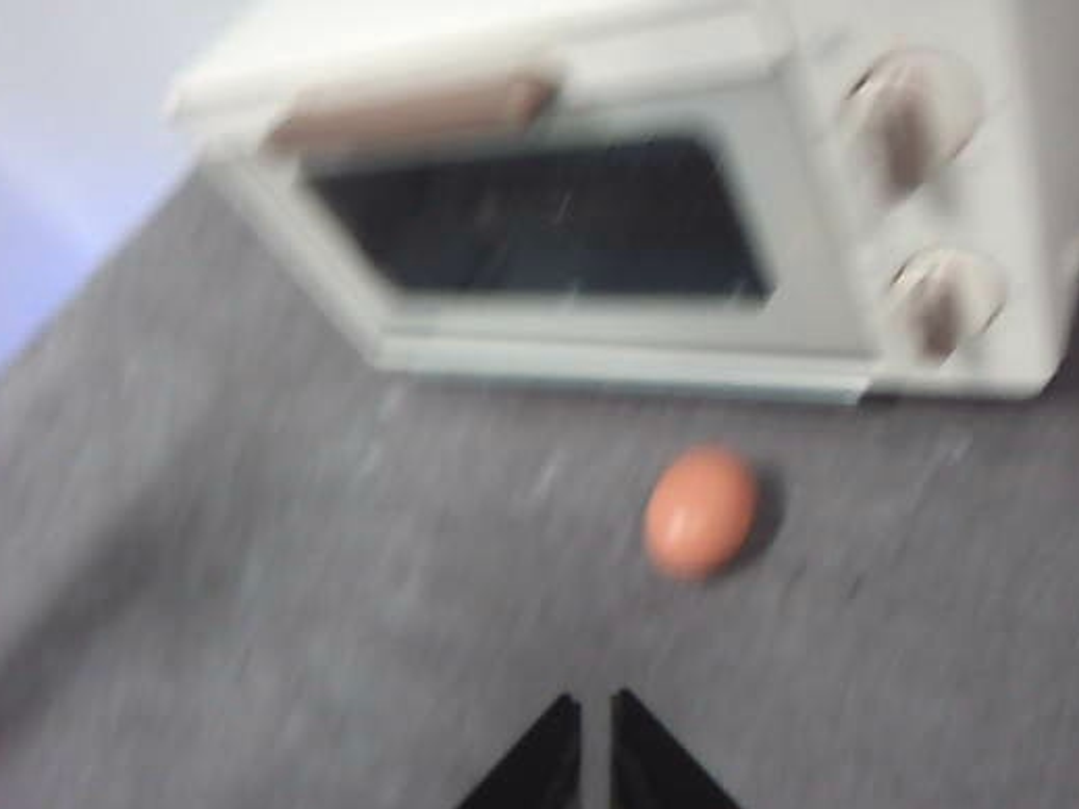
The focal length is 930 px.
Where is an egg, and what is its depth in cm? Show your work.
Position in the image: (701, 510)
Opposite edges: (669, 575), (731, 452)
Span in the image = √((731 - 669)² + (575 - 452)²) = 138 px
Real span ≈ 5.9 cm
Depth = focal length · real span / span in the image = 930 · 5.9 / 138 = 39.8 cm
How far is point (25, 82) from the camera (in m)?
1.23
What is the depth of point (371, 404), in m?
0.57
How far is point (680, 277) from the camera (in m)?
0.39
